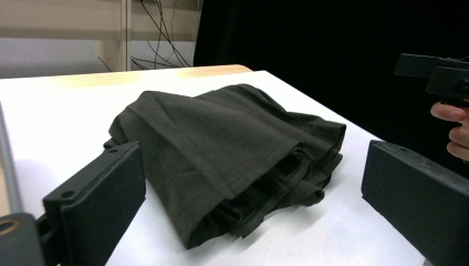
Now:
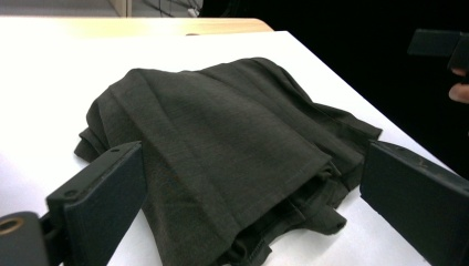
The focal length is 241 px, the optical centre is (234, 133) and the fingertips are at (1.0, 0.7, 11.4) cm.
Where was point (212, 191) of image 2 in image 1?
[209, 168]
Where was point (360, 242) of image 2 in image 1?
[344, 217]
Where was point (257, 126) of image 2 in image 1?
[240, 123]
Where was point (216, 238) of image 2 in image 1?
[214, 193]
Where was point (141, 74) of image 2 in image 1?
[150, 94]
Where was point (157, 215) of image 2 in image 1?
[168, 188]
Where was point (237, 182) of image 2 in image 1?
[228, 163]
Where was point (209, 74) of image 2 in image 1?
[202, 98]
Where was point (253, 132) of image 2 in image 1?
[238, 127]
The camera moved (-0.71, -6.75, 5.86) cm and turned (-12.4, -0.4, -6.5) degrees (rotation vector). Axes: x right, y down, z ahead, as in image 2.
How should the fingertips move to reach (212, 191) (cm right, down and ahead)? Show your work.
Match in image 1: (209, 168)
Lens distortion: small
Corrected for the turn = (209, 168) rotated by (12.4, 0.4, 6.5) degrees = (210, 113)
Shift in y = 113 - 191 = -78 px
Pixels from centre = 113 - 133 = -20 px
Depth = (focal length * move down - pixels from centre * move ahead) / shift = (241 * (-6.75) - (-20) * 5.86) / (-78) = (-1626.75 - (-117.2)) / (-78) = -1509.55 / (-78) = 19.4 cm
Right of the camera = (x - centre x) * depth / focal length = (212 - 234) * 19.4 / 241 = -1.8 cm
Down from the camera = (y - centre y) * depth / focal length = (191 - 133) * 19.4 / 241 = 4.7 cm
From the fingertips = (right, down, depth) - fingertips = (-1.8, 4.7, 19.4) - (1.0, 0.7, 11.4) = (-2.8, 4.0, 8.0) cm
Between the fingers? no
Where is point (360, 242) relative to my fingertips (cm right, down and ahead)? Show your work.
Match in image 1: (344, 217)
Lens distortion: small
Corrected for the turn = (344, 217) rotated by (12.4, 0.4, 6.5) degrees = (333, 173)
Shift in y = 173 - 242 = -69 px
Pixels from centre = 173 - 133 = 40 px
Depth = (focal length * move down - pixels from centre * move ahead) / shift = (241 * (-6.75) - 40 * 5.86) / (-69) = (-1626.75 - 234.4) / (-69) = -1861.15 / (-69) = 27.0 cm
Right of the camera = (x - centre x) * depth / focal length = (360 - 234) * 27.0 / 241 = 14.1 cm
Down from the camera = (y - centre y) * depth / focal length = (242 - 133) * 27.0 / 241 = 12.2 cm
From the fingertips = (right, down, depth) - fingertips = (14.1, 12.2, 27.0) - (1.0, 0.7, 11.4) = (13.1, 11.5, 15.6) cm
Between the fingers? no
